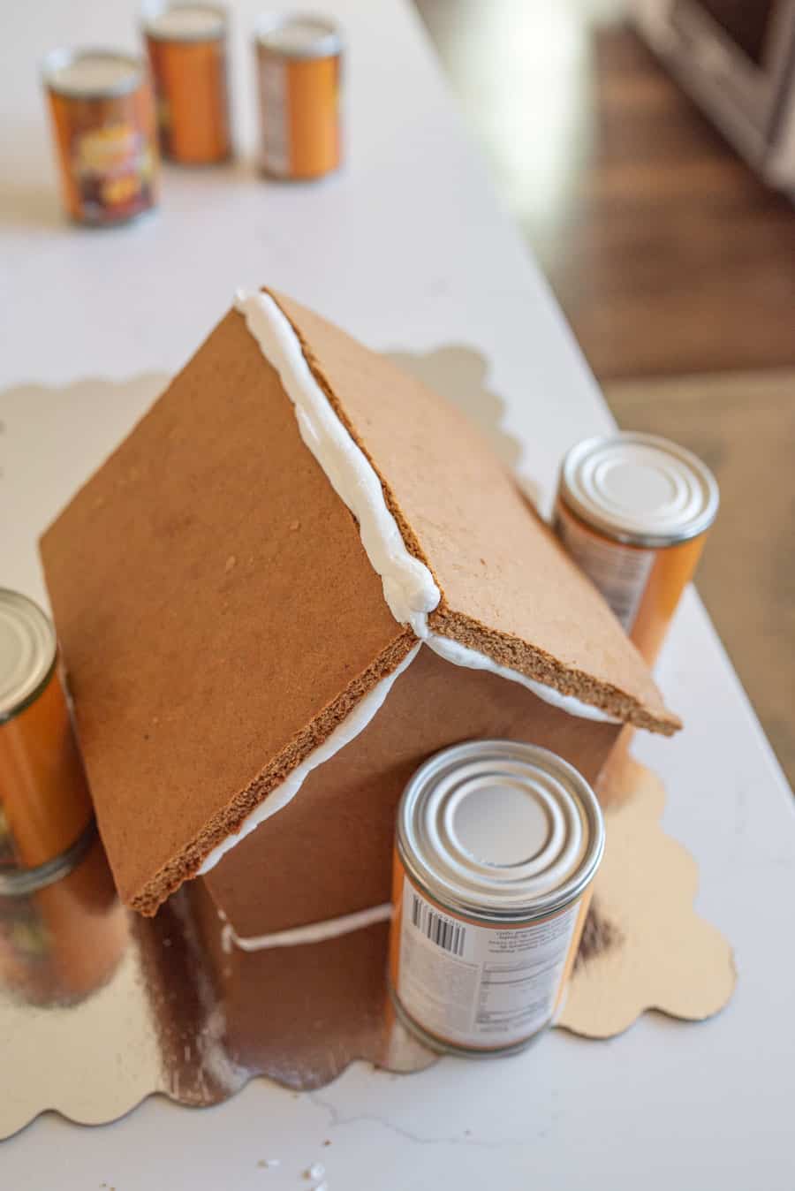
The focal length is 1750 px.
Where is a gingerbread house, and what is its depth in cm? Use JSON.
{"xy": [312, 625], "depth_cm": 65.4}
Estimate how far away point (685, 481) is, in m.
0.81
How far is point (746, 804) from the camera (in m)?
0.79
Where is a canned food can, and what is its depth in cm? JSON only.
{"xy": [489, 893], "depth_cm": 63.4}
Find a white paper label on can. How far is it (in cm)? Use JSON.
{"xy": [480, 973], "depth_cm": 65.4}
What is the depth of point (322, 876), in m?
0.72
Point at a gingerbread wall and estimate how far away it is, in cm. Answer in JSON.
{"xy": [372, 787], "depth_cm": 69.2}
